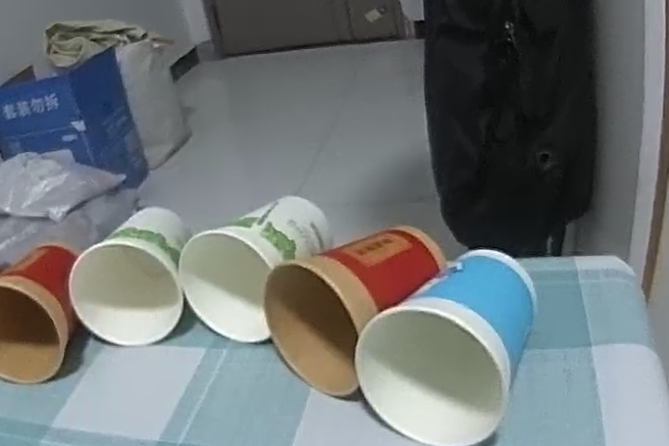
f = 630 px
Gust hitting the blue paper cup at x=439, y=361 on its outward-facing side: would it move right or left in the photo? -> left
Moving the blue paper cup at x=439, y=361 which way, left or right, would make it less off-centre in the picture? -> left
